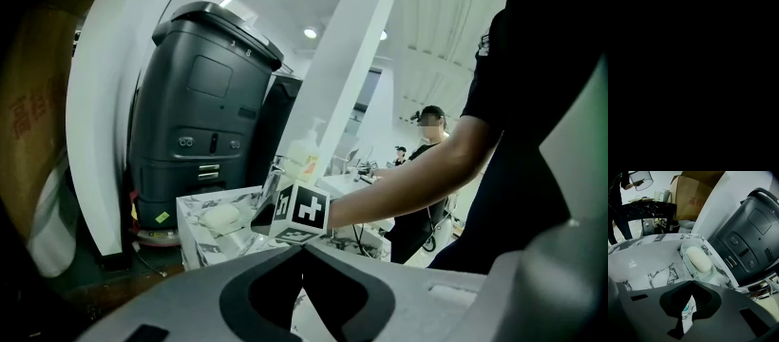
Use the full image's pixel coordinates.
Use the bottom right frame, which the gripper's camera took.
camera-to-soap dish at (710, 273) distance - 5.9 inches
point (694, 237) z-depth - 6.4 inches
point (657, 241) camera range - 3.7 inches
point (701, 232) or point (687, 258) in front - point (687, 258)
distance from camera to point (663, 264) - 7.2 inches
